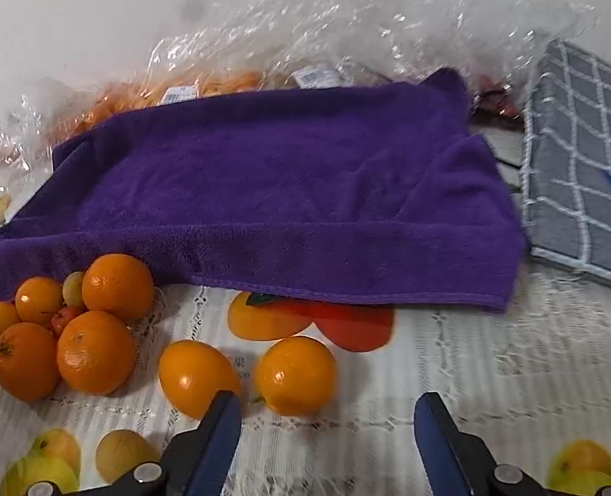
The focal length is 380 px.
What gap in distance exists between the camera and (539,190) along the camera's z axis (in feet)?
0.688

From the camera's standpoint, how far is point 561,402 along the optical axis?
133mm

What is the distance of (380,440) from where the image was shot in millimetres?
135

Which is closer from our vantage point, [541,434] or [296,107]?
[541,434]

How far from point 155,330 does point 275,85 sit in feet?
0.925

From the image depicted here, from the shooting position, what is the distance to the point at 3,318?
0.576ft

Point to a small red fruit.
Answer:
[63, 318]

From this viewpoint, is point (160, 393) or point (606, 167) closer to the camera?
point (160, 393)

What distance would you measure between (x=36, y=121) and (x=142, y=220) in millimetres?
282

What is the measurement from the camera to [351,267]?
0.174 metres

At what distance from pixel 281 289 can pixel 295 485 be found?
0.311 feet

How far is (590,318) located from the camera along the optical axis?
16.2cm

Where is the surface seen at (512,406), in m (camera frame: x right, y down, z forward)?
(0.090, 0.067, 0.137)

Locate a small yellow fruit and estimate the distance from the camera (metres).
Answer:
(125,453), 0.117 metres

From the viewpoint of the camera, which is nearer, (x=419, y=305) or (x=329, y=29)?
(x=419, y=305)

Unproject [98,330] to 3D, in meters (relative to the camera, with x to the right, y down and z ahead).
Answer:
(-0.096, 0.035, 0.154)

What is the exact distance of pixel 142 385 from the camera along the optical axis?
0.164m

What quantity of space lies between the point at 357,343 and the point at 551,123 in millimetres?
235

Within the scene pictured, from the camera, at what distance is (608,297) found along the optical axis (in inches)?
6.69

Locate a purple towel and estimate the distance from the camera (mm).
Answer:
(271,191), 261 mm
